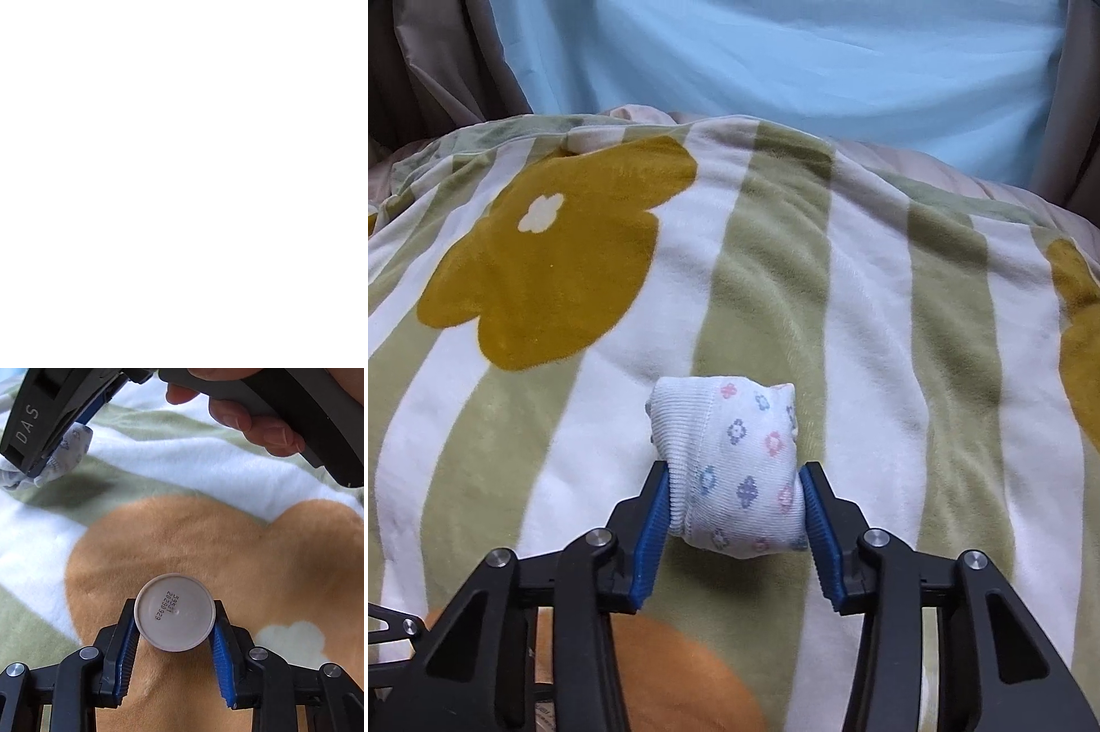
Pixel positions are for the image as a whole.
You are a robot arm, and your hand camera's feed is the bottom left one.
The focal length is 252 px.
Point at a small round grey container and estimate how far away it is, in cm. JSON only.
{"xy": [173, 612], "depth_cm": 10.0}
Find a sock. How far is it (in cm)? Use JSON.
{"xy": [63, 457], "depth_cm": 15.6}
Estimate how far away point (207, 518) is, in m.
0.176
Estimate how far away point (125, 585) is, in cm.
14.1
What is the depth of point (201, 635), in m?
0.097
